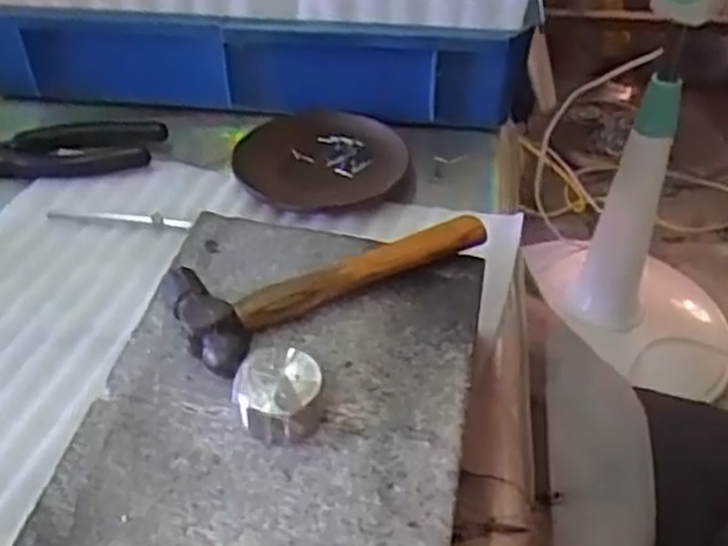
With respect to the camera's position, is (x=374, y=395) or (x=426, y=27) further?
(x=426, y=27)

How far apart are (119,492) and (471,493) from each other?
0.507 ft

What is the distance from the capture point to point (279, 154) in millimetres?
565

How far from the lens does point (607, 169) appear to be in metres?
1.550

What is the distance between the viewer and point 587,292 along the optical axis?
1108 millimetres

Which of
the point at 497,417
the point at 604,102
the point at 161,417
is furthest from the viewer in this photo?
the point at 604,102

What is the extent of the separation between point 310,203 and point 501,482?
225mm

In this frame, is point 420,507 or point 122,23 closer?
point 420,507

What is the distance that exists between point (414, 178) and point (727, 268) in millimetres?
961

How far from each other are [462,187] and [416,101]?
7.5cm

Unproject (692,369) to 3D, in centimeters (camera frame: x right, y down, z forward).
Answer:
(45.9, 13.5, 113.4)

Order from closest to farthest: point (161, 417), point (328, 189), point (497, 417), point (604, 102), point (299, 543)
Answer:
point (299, 543), point (161, 417), point (497, 417), point (328, 189), point (604, 102)

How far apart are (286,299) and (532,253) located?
1.029m

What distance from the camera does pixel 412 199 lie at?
1.733 ft

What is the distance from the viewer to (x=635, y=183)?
1010 millimetres

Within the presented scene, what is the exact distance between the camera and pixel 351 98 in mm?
591

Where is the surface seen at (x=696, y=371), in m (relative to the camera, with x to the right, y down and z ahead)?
(0.464, 0.138, 1.134)

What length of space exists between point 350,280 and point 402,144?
21.5 cm

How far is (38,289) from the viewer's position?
0.473m

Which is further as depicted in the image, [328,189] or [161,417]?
[328,189]

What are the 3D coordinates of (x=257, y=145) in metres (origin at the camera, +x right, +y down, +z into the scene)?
(-0.074, -0.089, 0.568)

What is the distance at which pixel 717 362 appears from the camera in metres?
1.135

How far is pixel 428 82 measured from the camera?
1.867 feet
